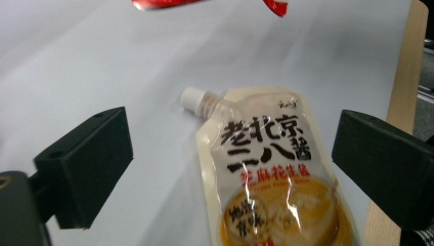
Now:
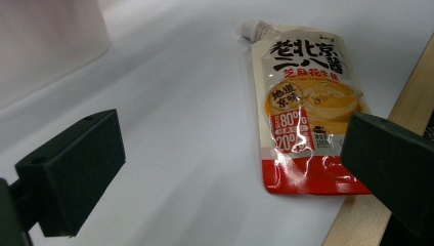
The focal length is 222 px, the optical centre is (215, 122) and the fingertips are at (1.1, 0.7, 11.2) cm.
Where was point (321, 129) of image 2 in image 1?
out of view
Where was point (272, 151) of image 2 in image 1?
out of view
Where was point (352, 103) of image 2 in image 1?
[329, 210]
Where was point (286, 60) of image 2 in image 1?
[242, 155]
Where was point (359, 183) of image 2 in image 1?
out of view
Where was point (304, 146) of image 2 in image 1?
out of view
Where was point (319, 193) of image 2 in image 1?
out of view
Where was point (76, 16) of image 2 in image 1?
out of view
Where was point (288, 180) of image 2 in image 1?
out of view
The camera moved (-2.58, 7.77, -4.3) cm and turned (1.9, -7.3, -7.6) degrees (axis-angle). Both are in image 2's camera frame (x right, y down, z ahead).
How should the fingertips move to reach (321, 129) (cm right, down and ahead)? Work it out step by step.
Match in image 1: out of view, so can't triangulate
Estimated depth ≈ 14.2 cm
Right of the camera = (x - centre x) × depth / focal length = (321 - 215) × 14.2 / 222 = 6.8 cm
Down from the camera = (y - centre y) × depth / focal length = (129 - 122) × 14.2 / 222 = 0.4 cm
Offset = (right, down, depth) - fingertips = (6.8, 0.4, 14.2) - (1.1, 0.7, 11.2) = (5.7, -0.3, 3.0) cm
Would closing now pinch that exact spot? no
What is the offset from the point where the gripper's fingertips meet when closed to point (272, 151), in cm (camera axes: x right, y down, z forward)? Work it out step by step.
Match in image 1: out of view, so can't triangulate
Estimated depth ≈ 14.4 cm
Right of the camera = (x - centre x) × depth / focal length = (272 - 215) × 14.4 / 222 = 3.7 cm
Down from the camera = (y - centre y) × depth / focal length = (151 - 122) × 14.4 / 222 = 1.9 cm
Offset = (right, down, depth) - fingertips = (3.7, 1.9, 14.4) - (1.1, 0.7, 11.2) = (2.6, 1.2, 3.2) cm
Would closing now pinch that exact spot? no
